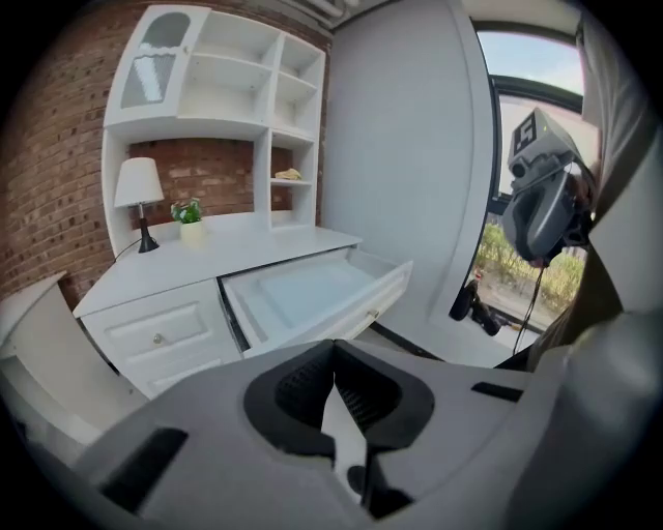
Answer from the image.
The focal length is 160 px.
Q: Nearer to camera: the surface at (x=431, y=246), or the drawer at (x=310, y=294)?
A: From the camera's viewpoint, the closer of the surface at (x=431, y=246) and the drawer at (x=310, y=294) is the drawer at (x=310, y=294).
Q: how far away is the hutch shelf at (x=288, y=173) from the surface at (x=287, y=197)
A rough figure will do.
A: Measured in 3D, the distance from the surface at (x=287, y=197) to the hutch shelf at (x=288, y=173) is 0.32m.
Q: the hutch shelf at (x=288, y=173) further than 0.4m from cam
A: Yes.
